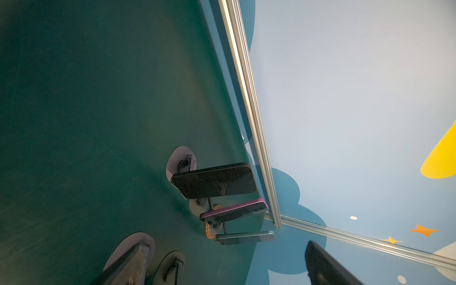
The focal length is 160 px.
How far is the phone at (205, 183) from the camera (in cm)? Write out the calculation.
Real span ≈ 14.3 cm
Edges: (177, 188), (253, 176)
Apparent span = √((253 - 177)² + (188 - 176)²) = 77 px
Depth = focal length · real span / apparent span = 160 · 14.3 / 77 = 29.7 cm
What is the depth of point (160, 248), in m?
0.315
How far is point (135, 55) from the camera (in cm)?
24.4
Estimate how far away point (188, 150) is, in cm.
35.5
